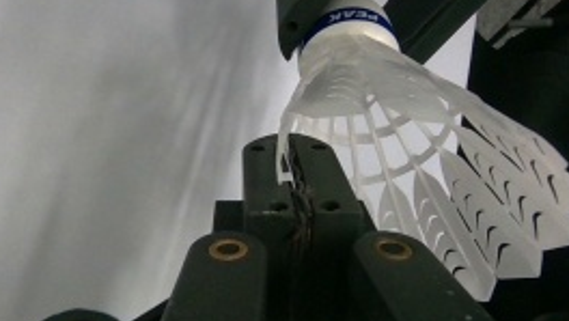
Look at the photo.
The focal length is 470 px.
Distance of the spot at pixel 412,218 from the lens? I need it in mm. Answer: 118
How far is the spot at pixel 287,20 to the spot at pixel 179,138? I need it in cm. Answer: 7.1
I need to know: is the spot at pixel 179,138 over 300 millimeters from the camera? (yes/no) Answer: No.
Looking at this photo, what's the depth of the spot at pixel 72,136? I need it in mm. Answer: 155
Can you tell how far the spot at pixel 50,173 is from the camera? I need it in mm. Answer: 150
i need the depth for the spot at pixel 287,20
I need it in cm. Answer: 11.9
